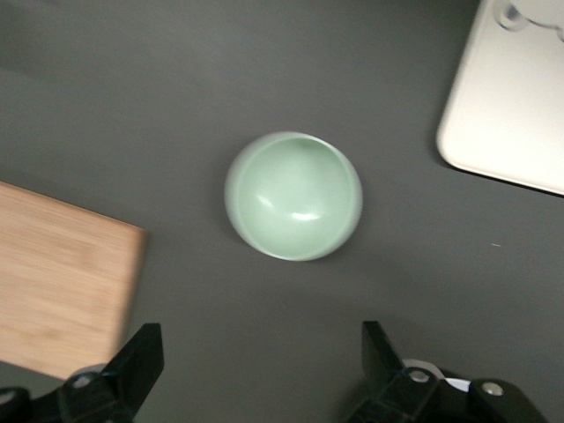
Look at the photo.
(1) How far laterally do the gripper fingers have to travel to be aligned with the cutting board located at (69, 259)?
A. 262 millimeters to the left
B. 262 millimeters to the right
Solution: A.
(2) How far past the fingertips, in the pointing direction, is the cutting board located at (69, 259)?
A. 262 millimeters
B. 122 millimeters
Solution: A.
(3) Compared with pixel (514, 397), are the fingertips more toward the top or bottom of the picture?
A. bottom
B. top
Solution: B.
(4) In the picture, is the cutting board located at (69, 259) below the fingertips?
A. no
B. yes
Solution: A.
